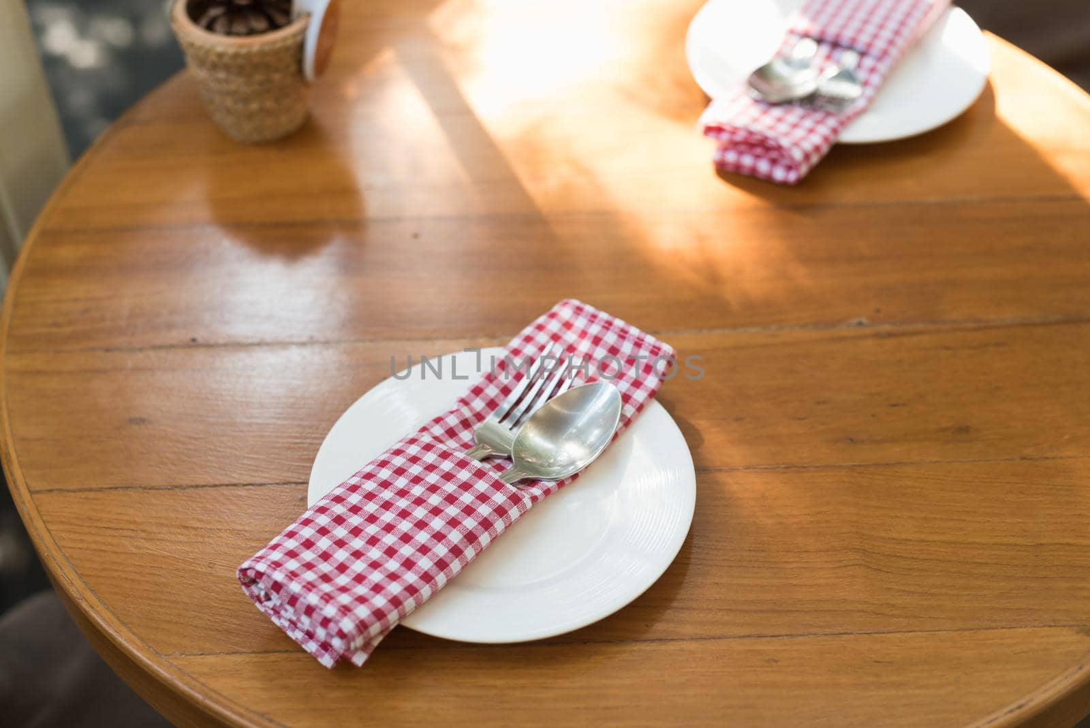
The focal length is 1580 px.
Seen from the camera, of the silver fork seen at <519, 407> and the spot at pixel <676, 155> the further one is the spot at pixel <676, 155>.
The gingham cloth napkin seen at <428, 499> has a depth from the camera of 77.8 cm.
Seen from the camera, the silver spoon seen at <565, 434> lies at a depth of 82.1 cm.
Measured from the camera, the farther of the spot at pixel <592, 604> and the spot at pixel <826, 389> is the spot at pixel <826, 389>.
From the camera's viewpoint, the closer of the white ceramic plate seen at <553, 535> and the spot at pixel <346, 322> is the white ceramic plate seen at <553, 535>.
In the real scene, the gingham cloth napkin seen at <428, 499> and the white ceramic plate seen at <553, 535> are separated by 6.4 cm, point to point.
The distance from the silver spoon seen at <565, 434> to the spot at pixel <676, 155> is 28.8 cm.
